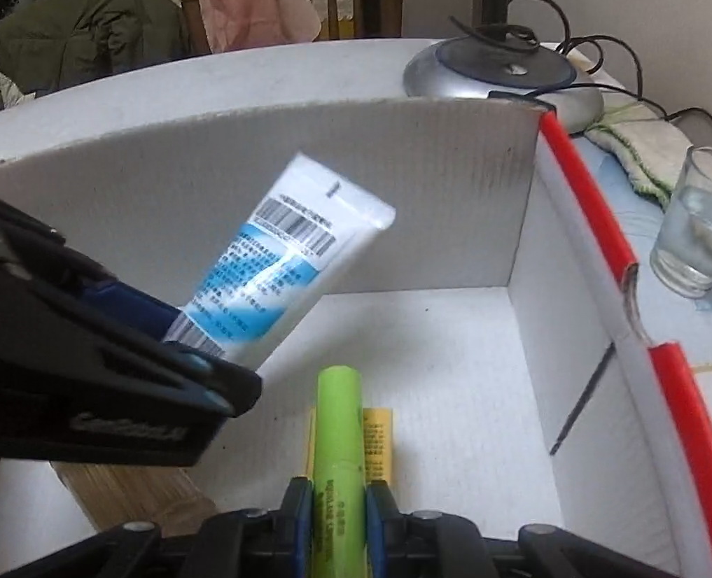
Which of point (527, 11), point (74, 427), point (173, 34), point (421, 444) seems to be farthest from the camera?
point (173, 34)

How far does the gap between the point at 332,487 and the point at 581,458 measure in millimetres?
99

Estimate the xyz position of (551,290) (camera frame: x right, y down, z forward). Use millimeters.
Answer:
(81, -1, 208)

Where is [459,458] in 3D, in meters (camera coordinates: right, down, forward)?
(0.045, 0.071, 0.212)

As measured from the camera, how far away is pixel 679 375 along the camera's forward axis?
0.114 meters

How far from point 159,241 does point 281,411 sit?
0.103 metres

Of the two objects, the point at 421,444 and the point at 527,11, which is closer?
the point at 421,444

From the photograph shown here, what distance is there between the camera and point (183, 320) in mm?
190

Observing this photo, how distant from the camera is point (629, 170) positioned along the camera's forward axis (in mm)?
351

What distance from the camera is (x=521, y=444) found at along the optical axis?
0.705 feet

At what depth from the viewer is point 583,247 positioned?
0.169 metres

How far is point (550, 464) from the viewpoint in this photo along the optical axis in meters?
0.207

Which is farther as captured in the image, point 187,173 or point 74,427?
point 187,173

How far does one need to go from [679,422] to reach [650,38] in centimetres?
57.6

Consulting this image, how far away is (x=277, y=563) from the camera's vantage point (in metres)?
0.087

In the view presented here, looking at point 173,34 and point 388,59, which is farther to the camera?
point 173,34

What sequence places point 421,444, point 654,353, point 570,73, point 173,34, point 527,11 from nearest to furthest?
1. point 654,353
2. point 421,444
3. point 570,73
4. point 527,11
5. point 173,34

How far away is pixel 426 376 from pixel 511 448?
2.06 inches

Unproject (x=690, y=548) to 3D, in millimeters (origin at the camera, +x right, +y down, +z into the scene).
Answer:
(83, 59, 97)

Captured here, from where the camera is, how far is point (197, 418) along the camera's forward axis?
0.113m

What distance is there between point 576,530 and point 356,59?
1.559ft

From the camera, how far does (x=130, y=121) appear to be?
448 mm

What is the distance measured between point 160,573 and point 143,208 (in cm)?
18.9
